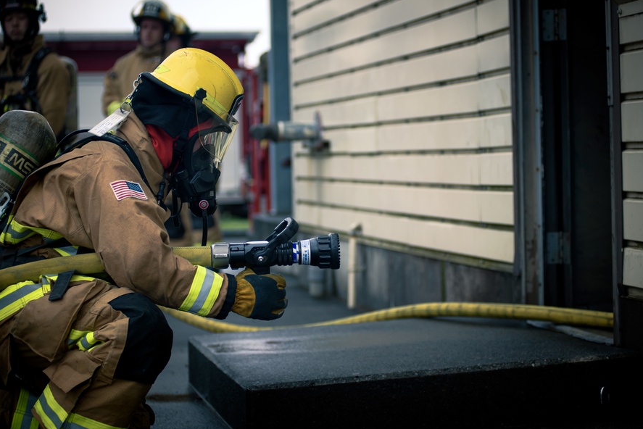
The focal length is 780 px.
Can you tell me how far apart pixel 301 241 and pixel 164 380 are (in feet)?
6.77

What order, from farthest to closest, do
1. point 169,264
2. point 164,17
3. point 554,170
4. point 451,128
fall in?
point 164,17 → point 451,128 → point 554,170 → point 169,264

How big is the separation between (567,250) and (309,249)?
229cm

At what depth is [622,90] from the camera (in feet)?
12.7

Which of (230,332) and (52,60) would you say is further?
(52,60)

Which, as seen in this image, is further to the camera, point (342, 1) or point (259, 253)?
point (342, 1)

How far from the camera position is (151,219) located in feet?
9.32

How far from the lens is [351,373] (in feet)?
11.5

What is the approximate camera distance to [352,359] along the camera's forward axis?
382 centimetres

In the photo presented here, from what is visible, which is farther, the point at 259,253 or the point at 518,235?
the point at 518,235

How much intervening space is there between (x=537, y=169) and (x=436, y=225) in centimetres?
138

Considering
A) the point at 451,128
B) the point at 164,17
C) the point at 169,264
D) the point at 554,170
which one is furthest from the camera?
the point at 164,17

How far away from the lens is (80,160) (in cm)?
293

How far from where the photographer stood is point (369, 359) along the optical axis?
3822mm

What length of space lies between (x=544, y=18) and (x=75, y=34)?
43.5ft

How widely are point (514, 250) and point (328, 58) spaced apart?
3838 millimetres

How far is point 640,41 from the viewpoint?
3.75m

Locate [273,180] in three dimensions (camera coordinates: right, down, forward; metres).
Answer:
(-0.67, -0.47, 10.88)

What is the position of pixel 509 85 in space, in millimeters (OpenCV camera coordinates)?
(1206, -827, 4970)

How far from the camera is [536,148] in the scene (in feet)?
15.6

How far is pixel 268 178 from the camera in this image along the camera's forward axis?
13.7 meters

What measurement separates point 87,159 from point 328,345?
1.86m

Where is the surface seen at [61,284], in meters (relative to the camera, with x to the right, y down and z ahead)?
(-0.95, 0.25, 2.86)
